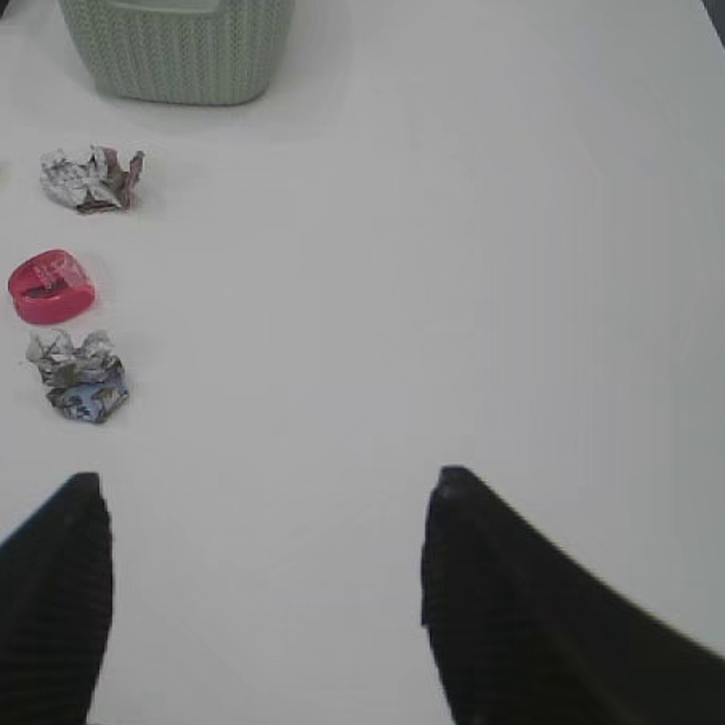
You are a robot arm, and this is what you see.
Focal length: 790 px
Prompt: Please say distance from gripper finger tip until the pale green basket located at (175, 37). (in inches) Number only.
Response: 16

